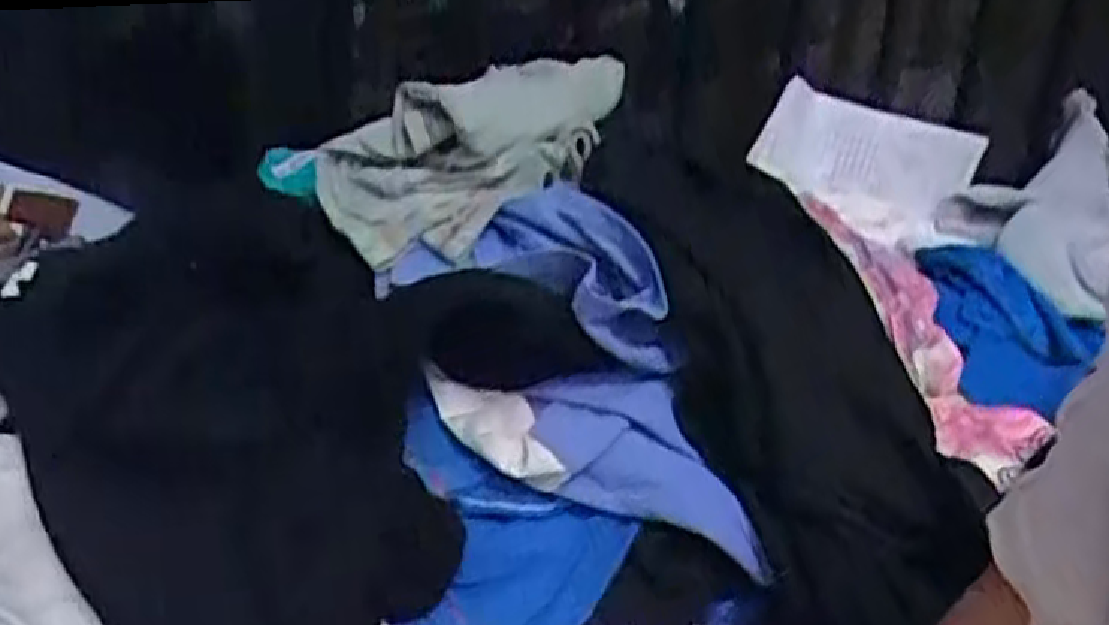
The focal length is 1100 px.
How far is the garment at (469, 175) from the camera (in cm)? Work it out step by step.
Edges: (360, 256), (618, 59)
True span: about 22.1 cm
Span in the image = sqrt((618 - 360)^2 + (256 - 59)^2) = 325 px
Distance from the camera = focal length * true span / span in the image = 1100 * 22.1 / 325 = 74.8 cm
